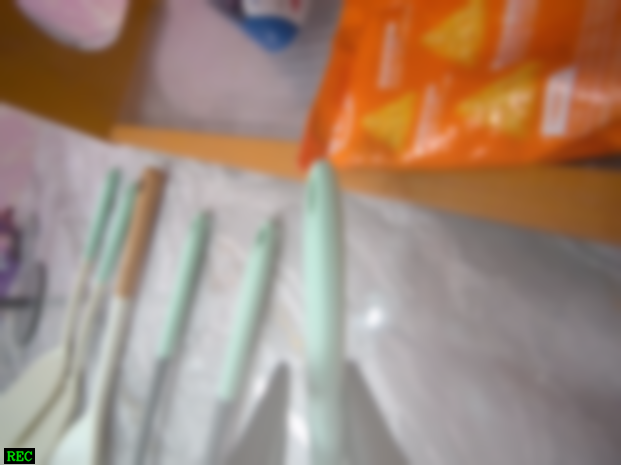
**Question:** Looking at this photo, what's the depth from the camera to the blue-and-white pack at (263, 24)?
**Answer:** about 15.7 centimeters

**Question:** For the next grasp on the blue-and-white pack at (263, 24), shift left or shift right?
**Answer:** left

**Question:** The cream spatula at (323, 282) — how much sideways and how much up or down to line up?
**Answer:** 0.2 centimeters to the right / 4.1 centimeters up

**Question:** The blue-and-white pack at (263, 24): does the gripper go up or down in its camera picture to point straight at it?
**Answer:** up

